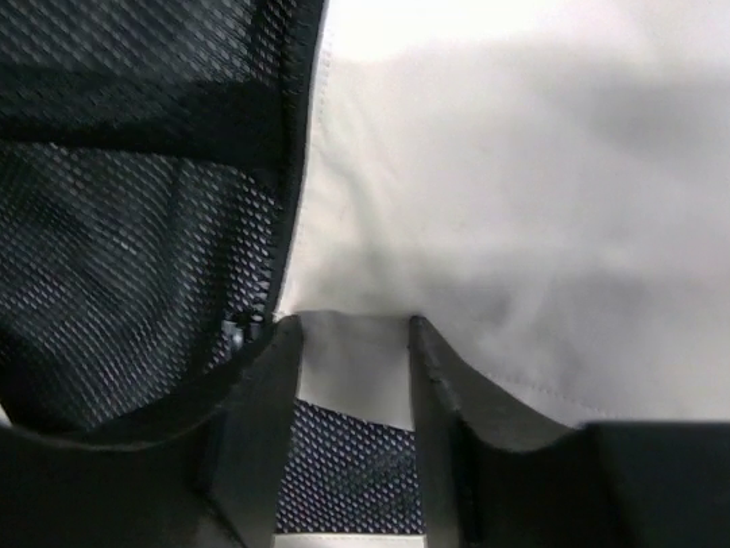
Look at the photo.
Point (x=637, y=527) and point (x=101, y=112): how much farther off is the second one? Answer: Approximately 9.9 cm.
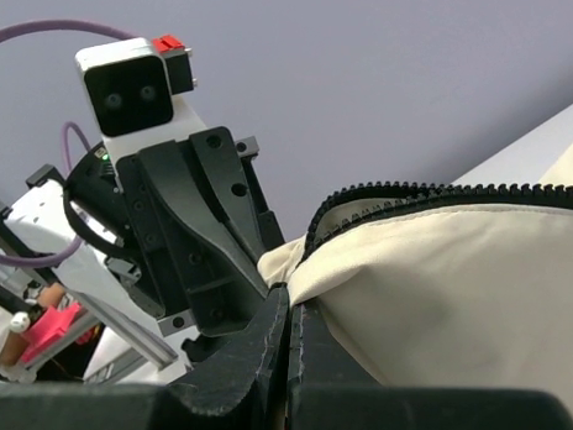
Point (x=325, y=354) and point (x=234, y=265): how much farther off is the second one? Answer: Approximately 11.1 cm.
